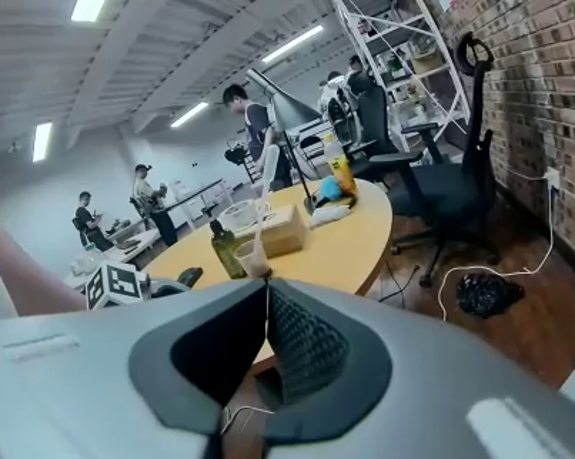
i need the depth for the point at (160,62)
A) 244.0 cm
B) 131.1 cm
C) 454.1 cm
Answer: A
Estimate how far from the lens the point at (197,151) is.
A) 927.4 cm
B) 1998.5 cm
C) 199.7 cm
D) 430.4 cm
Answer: D
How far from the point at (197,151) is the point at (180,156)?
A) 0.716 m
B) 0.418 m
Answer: B
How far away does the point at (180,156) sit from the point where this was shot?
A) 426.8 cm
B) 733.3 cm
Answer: A
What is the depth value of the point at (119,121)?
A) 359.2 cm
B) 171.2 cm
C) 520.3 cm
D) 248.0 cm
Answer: A
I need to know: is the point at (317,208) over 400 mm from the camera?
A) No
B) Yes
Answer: B
